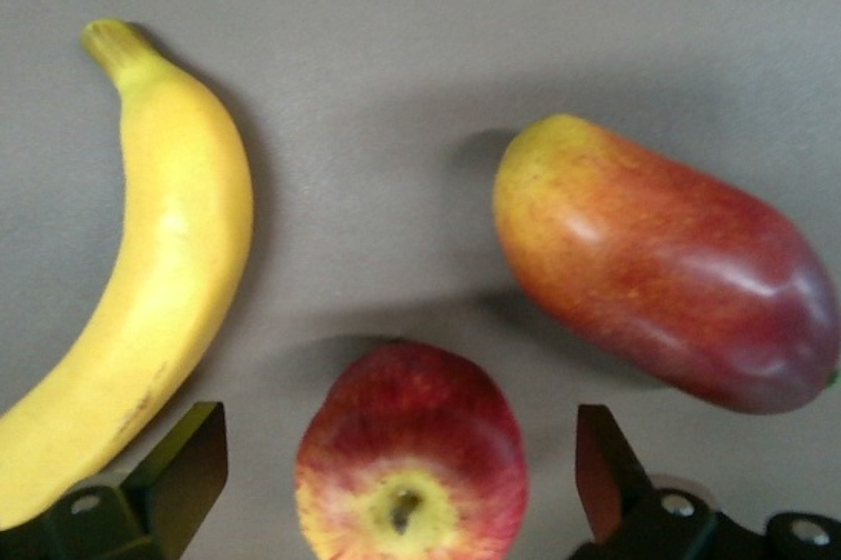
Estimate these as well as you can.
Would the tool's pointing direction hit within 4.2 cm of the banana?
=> no
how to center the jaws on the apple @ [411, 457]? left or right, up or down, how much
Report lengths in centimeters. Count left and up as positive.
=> [-0.3, -0.4]
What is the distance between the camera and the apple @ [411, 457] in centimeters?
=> 16.1
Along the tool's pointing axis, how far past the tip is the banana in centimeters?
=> 2.5
